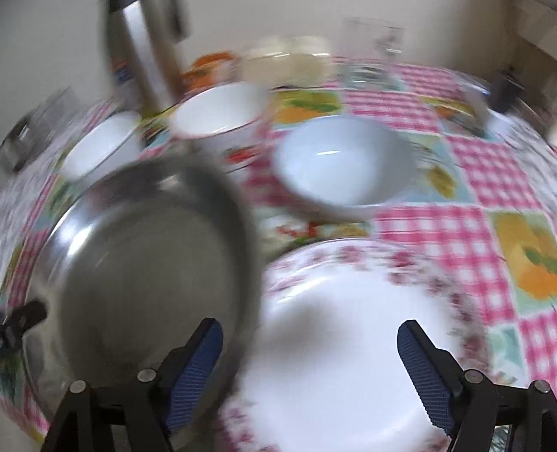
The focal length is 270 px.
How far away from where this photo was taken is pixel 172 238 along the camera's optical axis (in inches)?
7.74

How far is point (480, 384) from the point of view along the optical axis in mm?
51

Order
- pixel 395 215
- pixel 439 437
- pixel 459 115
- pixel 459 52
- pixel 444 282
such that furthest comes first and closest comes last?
1. pixel 459 52
2. pixel 459 115
3. pixel 395 215
4. pixel 444 282
5. pixel 439 437

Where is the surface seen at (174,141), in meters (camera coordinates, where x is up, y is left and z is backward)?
(0.117, 0.145, -0.334)

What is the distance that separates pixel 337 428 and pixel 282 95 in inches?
15.85

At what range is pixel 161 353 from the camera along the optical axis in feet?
0.503

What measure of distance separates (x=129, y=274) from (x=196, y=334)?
5.16 inches

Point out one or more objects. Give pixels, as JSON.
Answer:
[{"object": "drinking glass", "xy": [370, 42]}]

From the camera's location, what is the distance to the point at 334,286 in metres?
0.184

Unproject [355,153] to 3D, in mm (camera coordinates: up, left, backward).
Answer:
(70, -71, -238)

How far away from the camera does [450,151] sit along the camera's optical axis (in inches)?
10.62

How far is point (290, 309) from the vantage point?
0.584 ft

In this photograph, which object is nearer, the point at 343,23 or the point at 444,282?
the point at 444,282

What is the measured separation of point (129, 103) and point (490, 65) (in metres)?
0.808

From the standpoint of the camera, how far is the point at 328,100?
348mm

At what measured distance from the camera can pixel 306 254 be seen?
0.181 m

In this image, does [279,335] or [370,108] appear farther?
[370,108]

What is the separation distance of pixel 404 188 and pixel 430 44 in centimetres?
52.6
